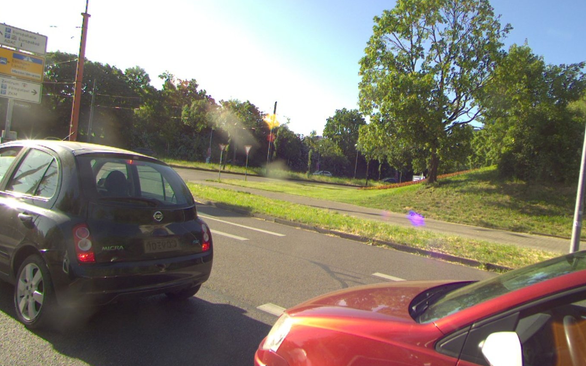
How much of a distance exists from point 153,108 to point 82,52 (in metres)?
44.7

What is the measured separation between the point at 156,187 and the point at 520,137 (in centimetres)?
2209

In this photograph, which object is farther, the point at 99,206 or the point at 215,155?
the point at 215,155

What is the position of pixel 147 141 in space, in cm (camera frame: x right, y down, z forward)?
(-2425, -680, 7293)

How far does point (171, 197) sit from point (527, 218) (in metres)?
16.0

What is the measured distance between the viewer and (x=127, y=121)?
76.3 metres

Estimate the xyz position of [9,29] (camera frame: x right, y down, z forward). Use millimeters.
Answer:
(-13169, -6898, 20786)

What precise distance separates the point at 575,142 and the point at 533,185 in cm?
271

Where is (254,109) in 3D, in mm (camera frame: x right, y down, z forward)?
(-6900, -12778, 77069)

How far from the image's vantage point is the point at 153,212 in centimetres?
394

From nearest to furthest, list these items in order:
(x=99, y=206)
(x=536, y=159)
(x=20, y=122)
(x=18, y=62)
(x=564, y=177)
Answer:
(x=99, y=206)
(x=564, y=177)
(x=536, y=159)
(x=18, y=62)
(x=20, y=122)

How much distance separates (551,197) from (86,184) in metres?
19.3

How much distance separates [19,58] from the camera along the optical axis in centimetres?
2117

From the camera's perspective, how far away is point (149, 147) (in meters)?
72.6

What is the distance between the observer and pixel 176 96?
76.3 meters

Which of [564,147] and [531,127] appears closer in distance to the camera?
[564,147]

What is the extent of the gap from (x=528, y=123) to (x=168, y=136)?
6230cm

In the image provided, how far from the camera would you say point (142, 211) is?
3.92 meters

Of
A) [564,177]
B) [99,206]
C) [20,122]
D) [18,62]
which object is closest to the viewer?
[99,206]

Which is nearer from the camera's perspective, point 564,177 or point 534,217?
point 534,217

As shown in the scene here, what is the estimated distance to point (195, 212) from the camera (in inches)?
180

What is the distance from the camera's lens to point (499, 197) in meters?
19.1

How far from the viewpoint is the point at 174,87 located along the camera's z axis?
76.9 meters
